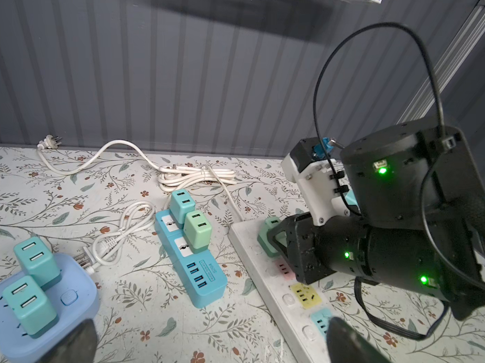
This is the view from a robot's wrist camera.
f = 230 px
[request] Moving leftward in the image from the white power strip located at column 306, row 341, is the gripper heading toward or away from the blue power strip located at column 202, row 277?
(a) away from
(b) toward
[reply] (b) toward
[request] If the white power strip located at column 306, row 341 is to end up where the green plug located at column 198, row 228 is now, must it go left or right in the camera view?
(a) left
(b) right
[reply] (a) left
